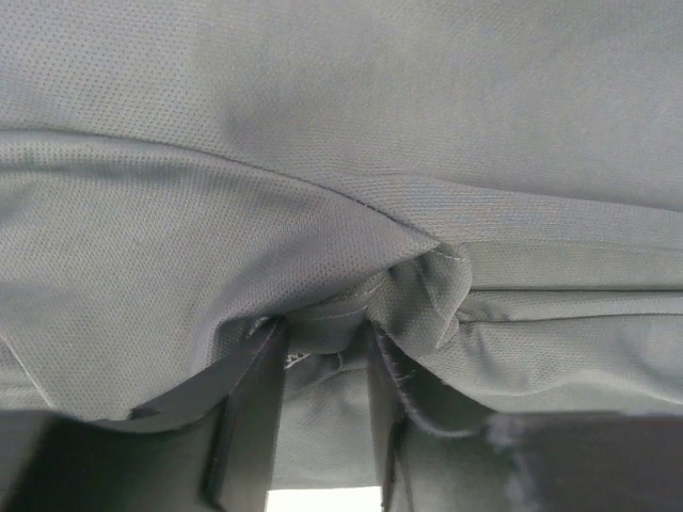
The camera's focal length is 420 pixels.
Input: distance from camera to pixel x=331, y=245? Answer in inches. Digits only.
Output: 5.6
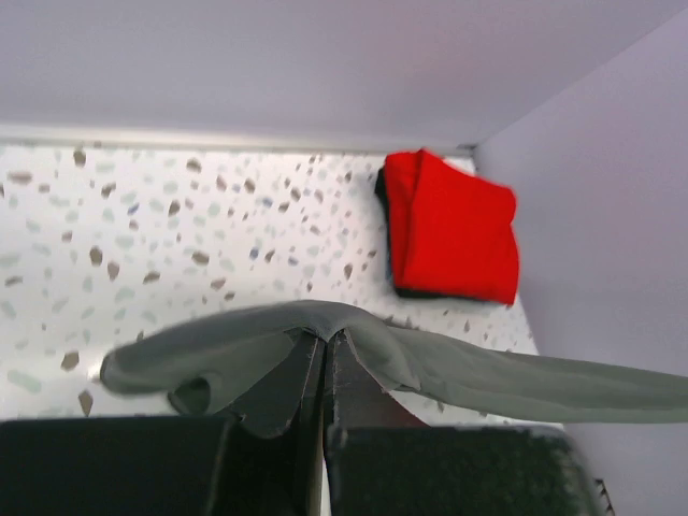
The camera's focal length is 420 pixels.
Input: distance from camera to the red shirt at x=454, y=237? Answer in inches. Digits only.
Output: 25.4
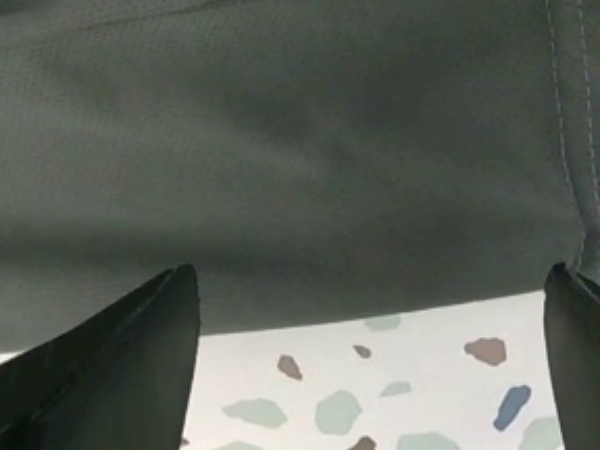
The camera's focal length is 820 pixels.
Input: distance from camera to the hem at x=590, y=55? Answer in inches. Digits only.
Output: 6.5
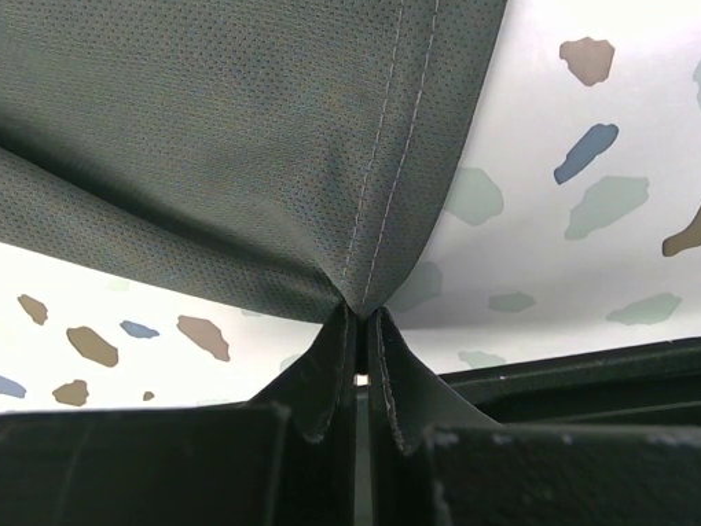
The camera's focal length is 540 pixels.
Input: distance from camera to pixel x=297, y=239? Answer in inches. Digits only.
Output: 5.3
